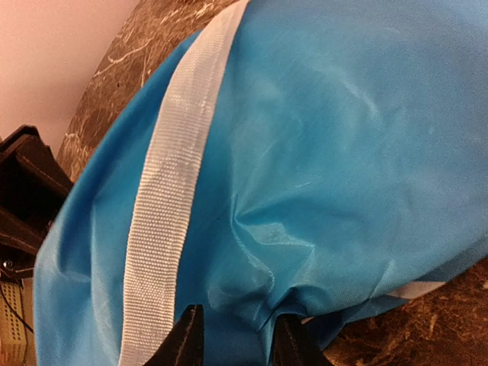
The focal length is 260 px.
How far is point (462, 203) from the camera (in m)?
0.077
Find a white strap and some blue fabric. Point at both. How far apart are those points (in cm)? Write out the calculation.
White strap: at (175, 152), depth ≈ 13.7 cm
Blue fabric: at (341, 192), depth ≈ 10.9 cm
Gap in the image plane ≈ 8.1 cm
Depth gap = 13.7 − 10.9 = 2.8 cm
Distance = √(gap in the image plane² + depth gap²) = √(8.1² + 2.8²) = 8.6 cm
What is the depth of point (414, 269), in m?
0.083
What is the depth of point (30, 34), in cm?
43.4
